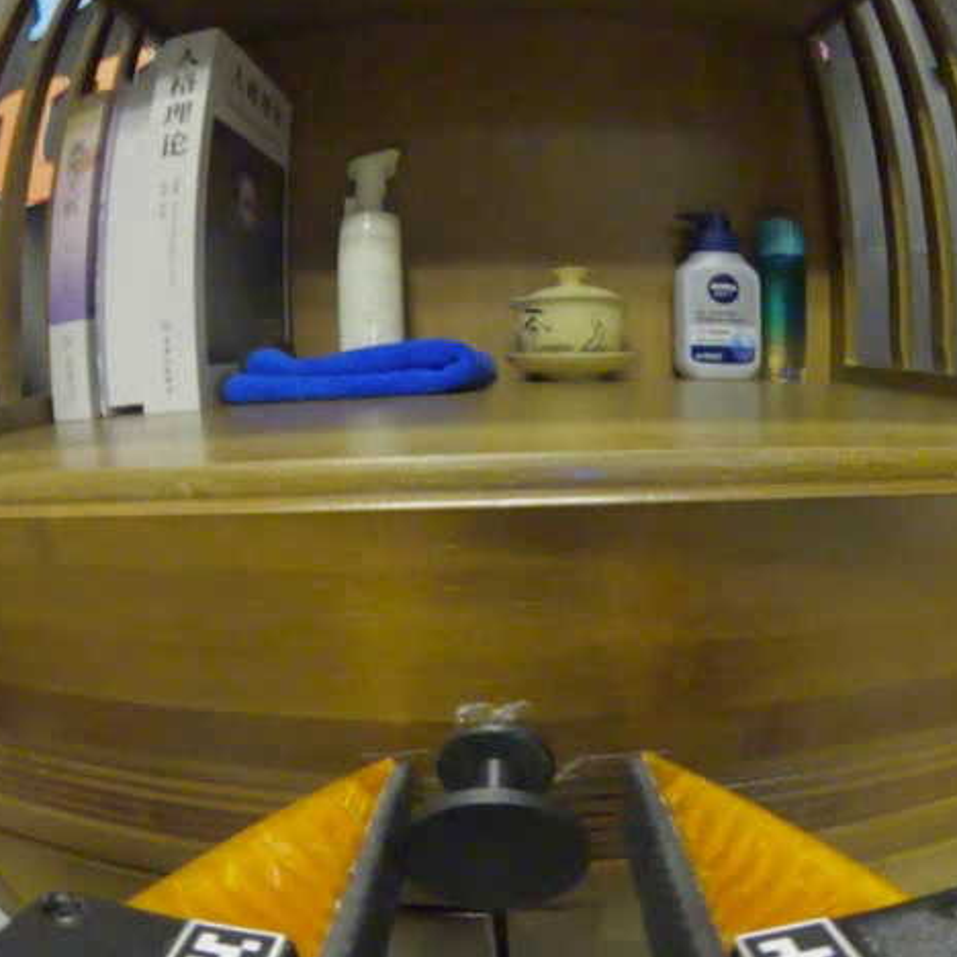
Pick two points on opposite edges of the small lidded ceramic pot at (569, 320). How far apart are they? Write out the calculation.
True size ≈ 6.9 cm
Edge pixels: (517, 325), (625, 321)
Size in pixels = √((625 − 517)² + (325 − 321)²) = 108 px
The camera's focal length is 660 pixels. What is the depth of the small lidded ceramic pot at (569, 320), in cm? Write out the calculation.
Depth = focal length × true size ÷ size in pixels = 660 × 6.9 ÷ 108 = 42.2 cm
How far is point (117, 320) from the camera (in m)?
0.301
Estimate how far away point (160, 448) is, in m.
0.176
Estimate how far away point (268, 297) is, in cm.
41.9
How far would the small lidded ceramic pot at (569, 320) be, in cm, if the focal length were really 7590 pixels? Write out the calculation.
Depth = focal length × true size ÷ size in pixels = 7590 × 6.9 ÷ 108 = 484.9 cm
